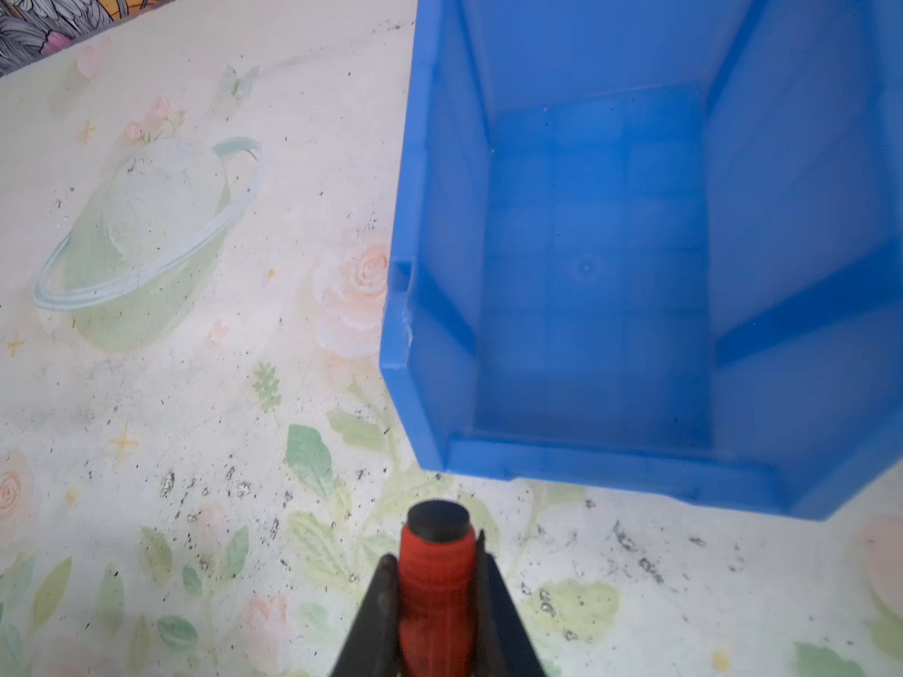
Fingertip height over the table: 13.1 cm.
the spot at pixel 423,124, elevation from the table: 11.3 cm.
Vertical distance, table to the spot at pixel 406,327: 11.3 cm.
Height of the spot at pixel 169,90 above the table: 0.0 cm.
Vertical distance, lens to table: 22.9 cm.
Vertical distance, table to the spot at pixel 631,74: 1.7 cm.
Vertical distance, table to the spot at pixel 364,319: 0.0 cm.
